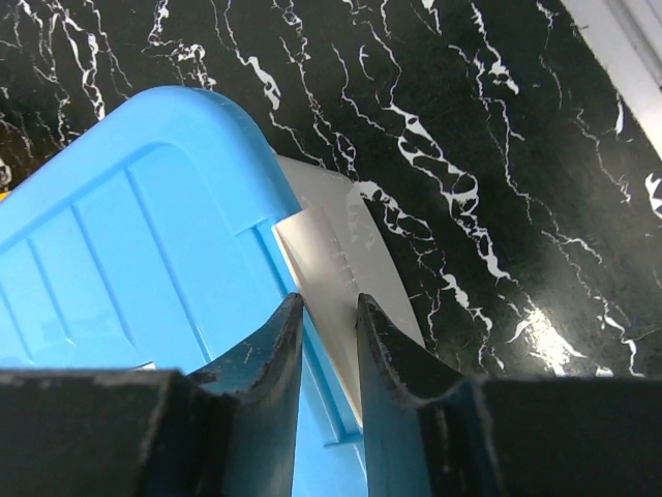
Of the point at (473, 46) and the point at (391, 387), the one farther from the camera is the point at (473, 46).
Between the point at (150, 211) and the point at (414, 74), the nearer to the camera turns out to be the point at (150, 211).
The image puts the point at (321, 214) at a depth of 152 mm.
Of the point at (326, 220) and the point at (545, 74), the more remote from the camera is the point at (545, 74).
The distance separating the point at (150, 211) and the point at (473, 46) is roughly 243 mm.
